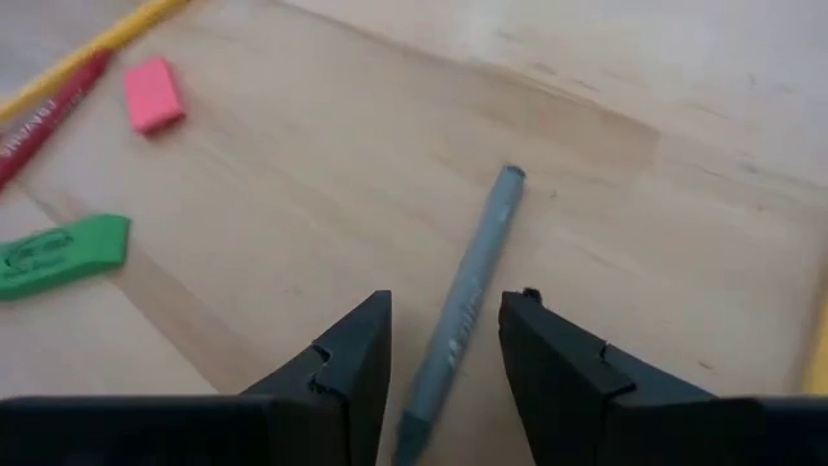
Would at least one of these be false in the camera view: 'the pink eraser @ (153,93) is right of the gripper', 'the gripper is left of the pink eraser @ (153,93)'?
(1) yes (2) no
(1) yes
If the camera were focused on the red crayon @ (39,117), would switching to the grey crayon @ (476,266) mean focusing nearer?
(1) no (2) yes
(2) yes
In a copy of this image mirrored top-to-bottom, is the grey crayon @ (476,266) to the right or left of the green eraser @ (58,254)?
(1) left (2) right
(2) right
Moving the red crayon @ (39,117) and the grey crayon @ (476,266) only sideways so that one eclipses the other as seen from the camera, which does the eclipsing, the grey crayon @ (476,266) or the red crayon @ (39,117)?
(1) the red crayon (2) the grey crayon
(2) the grey crayon
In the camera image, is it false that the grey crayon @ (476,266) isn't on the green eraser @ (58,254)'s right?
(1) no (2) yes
(2) yes
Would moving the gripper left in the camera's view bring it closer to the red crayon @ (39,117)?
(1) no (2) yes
(2) yes
